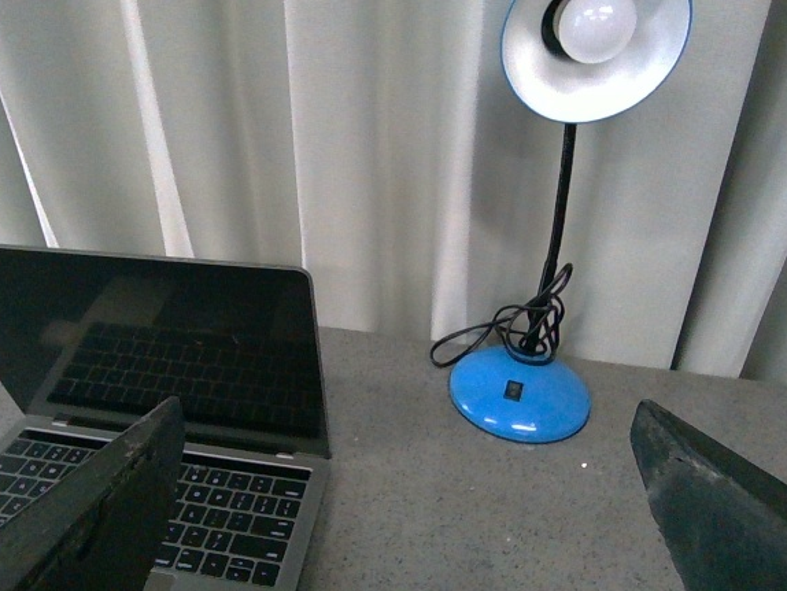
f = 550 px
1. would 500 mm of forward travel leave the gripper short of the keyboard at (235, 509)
no
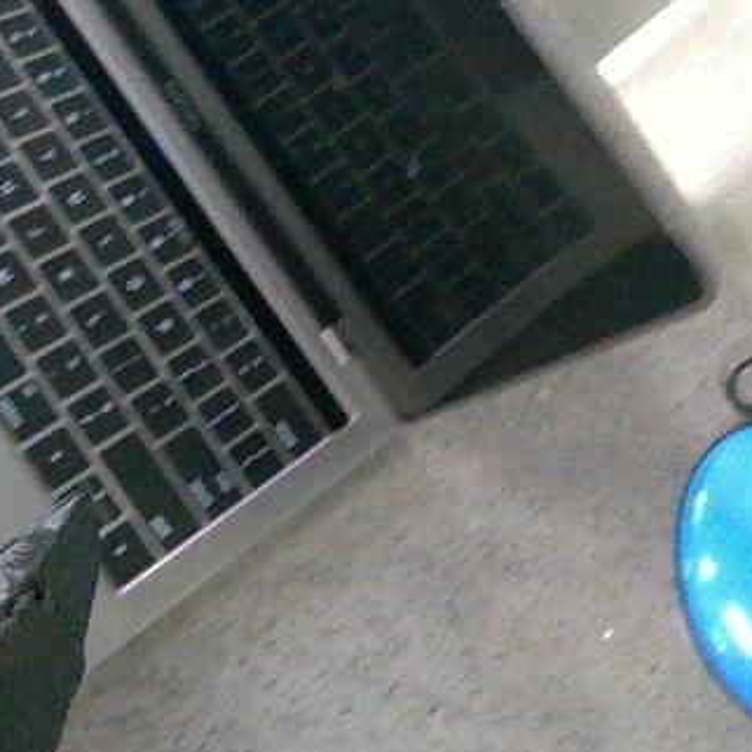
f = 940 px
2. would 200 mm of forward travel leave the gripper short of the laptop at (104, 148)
yes
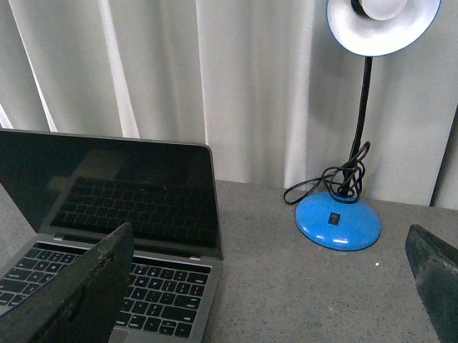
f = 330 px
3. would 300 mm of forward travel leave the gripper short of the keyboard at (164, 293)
no
